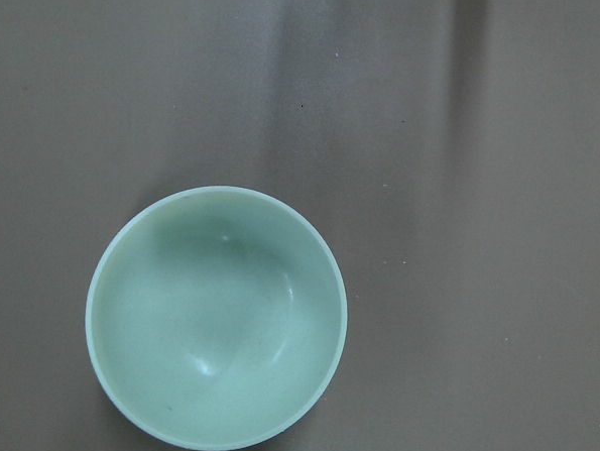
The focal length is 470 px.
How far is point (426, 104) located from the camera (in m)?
0.323

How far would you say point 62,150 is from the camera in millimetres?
303

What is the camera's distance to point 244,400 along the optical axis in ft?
0.883

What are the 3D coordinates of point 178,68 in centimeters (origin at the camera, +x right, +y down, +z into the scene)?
(-8.2, -10.7, 31.4)

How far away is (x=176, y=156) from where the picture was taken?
0.307 metres

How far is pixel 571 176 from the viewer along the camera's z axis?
323 mm

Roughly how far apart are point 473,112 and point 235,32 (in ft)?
0.569

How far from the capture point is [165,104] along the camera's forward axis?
1.020 ft

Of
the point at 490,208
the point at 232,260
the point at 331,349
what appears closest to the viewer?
the point at 331,349

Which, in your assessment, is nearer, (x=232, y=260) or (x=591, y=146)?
(x=232, y=260)

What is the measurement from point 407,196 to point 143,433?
226mm

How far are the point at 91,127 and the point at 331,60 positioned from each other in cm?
16.8

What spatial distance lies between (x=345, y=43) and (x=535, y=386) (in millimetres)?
262

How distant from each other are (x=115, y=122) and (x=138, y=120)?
0.015 meters

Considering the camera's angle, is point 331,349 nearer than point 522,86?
Yes

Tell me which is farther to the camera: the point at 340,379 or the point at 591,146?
the point at 591,146

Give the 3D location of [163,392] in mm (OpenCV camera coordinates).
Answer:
(-77, 95, 265)

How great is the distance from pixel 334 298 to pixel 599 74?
258 millimetres

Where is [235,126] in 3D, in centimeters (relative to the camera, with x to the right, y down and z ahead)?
(-4.3, -6.6, 31.2)

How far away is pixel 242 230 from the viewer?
0.284m

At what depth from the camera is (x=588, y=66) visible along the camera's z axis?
33.3 centimetres

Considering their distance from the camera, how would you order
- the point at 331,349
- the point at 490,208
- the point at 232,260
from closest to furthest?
the point at 331,349 → the point at 232,260 → the point at 490,208

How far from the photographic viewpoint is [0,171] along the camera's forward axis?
11.75 inches
